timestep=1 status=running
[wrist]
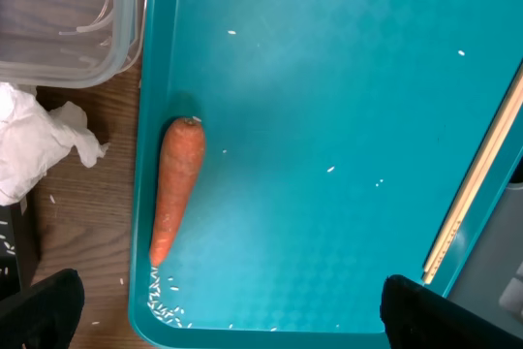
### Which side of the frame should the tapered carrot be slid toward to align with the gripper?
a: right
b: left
a

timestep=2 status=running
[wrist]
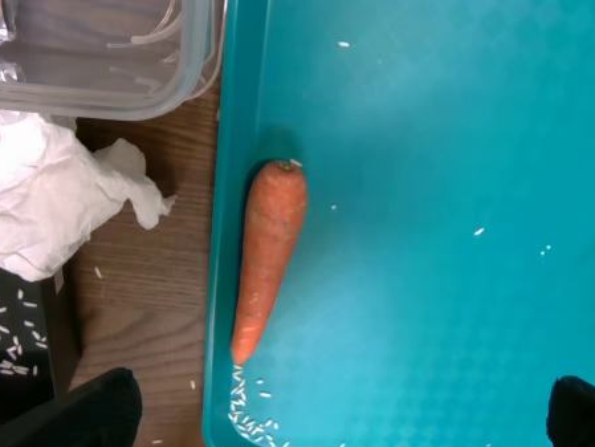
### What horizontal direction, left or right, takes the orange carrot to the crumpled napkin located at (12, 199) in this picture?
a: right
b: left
b

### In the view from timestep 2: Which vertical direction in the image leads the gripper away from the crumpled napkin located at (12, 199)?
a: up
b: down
b

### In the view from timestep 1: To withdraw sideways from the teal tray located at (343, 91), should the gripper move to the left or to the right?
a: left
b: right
a

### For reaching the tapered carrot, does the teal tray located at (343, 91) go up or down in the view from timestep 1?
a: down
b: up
a

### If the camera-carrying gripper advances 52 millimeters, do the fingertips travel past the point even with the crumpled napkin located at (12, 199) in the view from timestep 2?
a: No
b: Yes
a

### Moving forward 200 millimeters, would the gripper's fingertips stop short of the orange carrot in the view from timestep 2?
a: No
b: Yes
a

